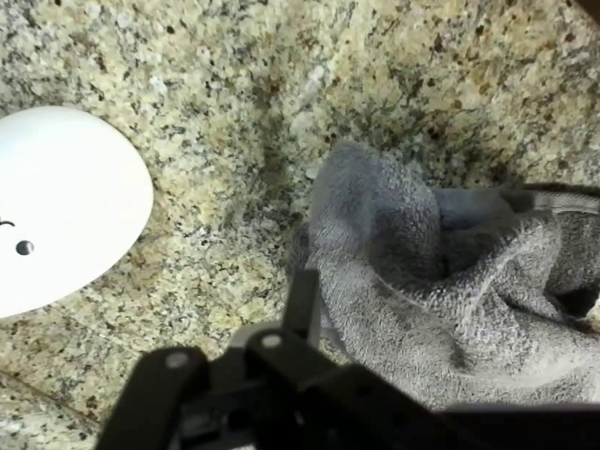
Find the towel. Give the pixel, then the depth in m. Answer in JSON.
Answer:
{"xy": [400, 317], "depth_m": 0.371}

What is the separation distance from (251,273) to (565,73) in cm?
28.6

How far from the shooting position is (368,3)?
327 mm

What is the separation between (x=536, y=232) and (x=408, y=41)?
0.484 feet

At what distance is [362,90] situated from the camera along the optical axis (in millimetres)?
356

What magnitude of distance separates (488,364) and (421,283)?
0.094 m

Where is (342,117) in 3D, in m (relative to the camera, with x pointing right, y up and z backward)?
(0.030, 0.074, -0.369)

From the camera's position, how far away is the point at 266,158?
40.0 centimetres

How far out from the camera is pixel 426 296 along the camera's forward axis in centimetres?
24.2

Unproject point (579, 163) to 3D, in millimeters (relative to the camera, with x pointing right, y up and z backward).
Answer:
(191, 42, -345)

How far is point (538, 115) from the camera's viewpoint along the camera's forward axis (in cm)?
33.6

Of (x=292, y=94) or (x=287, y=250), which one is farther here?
(x=287, y=250)

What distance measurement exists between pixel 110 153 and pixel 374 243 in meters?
0.207

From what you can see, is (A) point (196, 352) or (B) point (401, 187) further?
(B) point (401, 187)

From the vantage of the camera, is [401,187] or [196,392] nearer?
[196,392]

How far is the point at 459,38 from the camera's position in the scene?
0.324 metres

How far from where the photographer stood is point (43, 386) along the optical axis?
0.481 meters

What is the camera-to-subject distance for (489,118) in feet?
1.132
